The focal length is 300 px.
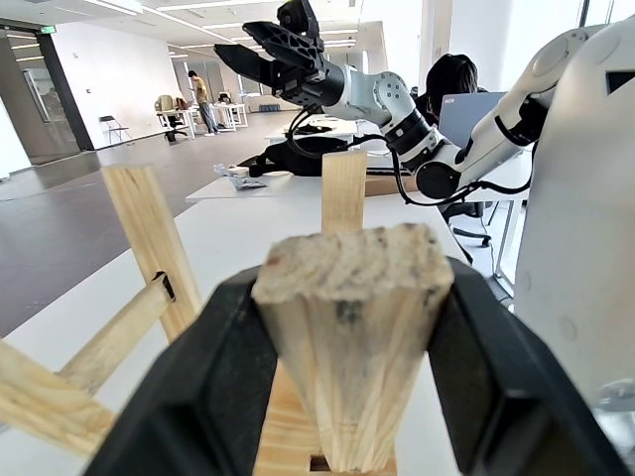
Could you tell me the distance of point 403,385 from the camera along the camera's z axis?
0.09 meters

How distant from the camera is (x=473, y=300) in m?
0.06

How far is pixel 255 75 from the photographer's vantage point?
34.6 centimetres

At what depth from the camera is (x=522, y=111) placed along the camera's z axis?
33.5 centimetres

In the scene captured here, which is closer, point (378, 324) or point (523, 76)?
point (378, 324)

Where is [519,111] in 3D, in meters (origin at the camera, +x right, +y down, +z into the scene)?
(0.208, -0.159, 0.338)

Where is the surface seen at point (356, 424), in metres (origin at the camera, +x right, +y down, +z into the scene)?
(0.008, 0.061, 0.107)

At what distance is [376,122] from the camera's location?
1.369 ft

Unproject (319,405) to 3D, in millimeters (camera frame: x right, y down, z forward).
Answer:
(-4, 50, 98)

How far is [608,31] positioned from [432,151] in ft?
0.73

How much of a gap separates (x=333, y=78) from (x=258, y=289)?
36.3 centimetres

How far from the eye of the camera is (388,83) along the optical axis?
403mm

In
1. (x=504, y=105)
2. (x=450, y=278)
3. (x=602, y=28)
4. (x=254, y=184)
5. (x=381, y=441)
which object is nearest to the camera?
(x=450, y=278)

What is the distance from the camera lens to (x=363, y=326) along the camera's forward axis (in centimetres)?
7.1

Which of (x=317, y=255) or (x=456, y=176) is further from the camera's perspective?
(x=456, y=176)

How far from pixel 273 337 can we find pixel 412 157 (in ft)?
1.36

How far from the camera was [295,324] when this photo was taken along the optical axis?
7.3 centimetres

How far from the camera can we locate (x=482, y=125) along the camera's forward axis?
1.269 ft

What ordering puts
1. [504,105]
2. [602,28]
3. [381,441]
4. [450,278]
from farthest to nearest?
[504,105], [602,28], [381,441], [450,278]

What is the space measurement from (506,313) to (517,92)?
37.6 cm

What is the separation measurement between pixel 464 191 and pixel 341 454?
1.337 ft

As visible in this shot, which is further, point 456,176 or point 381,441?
point 456,176

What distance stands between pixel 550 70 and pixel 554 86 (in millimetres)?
16
